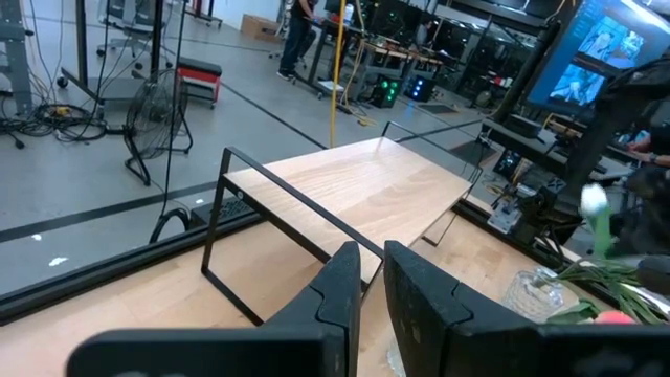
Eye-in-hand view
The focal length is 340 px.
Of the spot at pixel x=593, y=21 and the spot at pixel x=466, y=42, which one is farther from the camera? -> The spot at pixel x=466, y=42, it's more distant.
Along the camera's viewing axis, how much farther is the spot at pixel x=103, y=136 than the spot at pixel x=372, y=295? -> My estimate is 1.74 metres.
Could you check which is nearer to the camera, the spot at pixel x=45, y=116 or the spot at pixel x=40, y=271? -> The closer one is the spot at pixel x=40, y=271.
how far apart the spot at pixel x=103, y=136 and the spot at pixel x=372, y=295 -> 2.44 metres
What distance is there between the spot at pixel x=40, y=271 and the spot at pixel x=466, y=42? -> Just about 4.48 metres.
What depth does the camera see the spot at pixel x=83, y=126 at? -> I'd say 2.27 metres.
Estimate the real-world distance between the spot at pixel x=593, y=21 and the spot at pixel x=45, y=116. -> My estimate is 2.95 metres.
